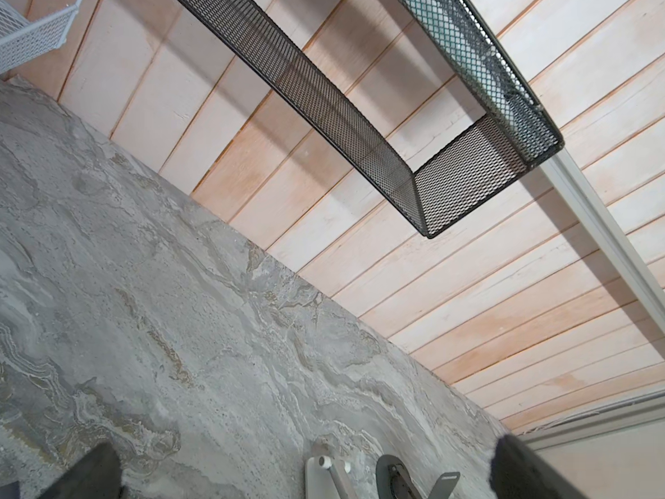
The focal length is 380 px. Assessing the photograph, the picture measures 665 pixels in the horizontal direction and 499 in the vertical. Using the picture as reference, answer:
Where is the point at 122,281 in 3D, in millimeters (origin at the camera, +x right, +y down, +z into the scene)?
(-229, 32, 394)

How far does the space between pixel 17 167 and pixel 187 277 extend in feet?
0.67

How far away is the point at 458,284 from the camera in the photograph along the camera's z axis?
63.7cm

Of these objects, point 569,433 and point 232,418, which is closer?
point 232,418

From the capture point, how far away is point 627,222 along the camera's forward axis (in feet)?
1.83

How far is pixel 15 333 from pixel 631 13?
0.64 metres

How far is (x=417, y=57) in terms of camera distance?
42.0 centimetres

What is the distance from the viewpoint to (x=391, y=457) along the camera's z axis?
569 mm

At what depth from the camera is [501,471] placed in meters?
0.09

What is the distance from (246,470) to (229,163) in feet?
1.13

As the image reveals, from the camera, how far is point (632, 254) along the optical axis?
52.2 cm

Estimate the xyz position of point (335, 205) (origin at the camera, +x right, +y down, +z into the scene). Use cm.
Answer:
(0.1, -5.8, 54.2)

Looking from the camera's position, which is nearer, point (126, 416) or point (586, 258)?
point (126, 416)

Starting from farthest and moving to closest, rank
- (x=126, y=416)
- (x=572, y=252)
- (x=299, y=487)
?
(x=572, y=252) → (x=299, y=487) → (x=126, y=416)

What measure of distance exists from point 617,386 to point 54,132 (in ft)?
3.46

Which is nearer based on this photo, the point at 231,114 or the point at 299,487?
the point at 299,487

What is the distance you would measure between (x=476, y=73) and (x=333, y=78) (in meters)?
0.19

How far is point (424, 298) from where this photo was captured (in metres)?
0.66

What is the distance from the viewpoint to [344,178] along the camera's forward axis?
1.690 ft

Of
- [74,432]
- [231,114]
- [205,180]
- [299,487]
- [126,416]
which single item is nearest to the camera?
[74,432]

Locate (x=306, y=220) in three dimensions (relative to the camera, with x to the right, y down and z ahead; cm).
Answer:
(-4.1, -4.0, 55.6)

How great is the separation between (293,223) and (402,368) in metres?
0.34

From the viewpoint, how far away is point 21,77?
0.42 meters
